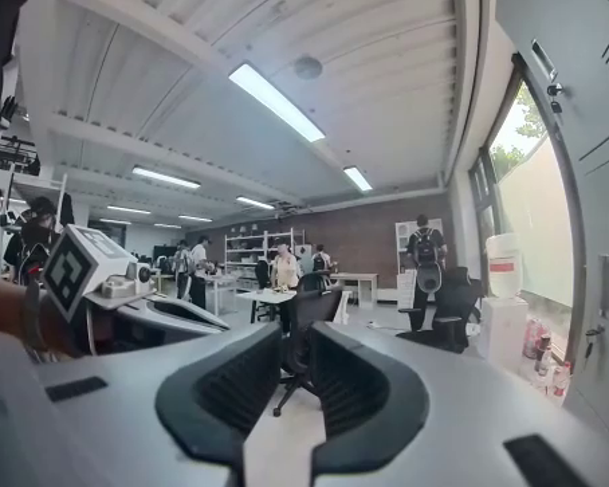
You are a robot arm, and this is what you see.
How far off is the surface at column 271, row 103 from the surface at column 327, row 128?
Answer:
approximately 1.13 metres
How far off is the surface at column 216, row 117 from the surface at column 419, row 168?
Answer:
approximately 3.63 metres
How far off is the surface at column 444, row 197 from the surface at column 244, row 211?
Answer:
approximately 4.61 metres
How far off is the surface at column 271, row 103 from whoever took this picture?
Answer:
approximately 1.47 metres
which of the surface at column 244, row 211 and the surface at column 444, row 197 does the camera see from farther away
Answer:
the surface at column 244, row 211
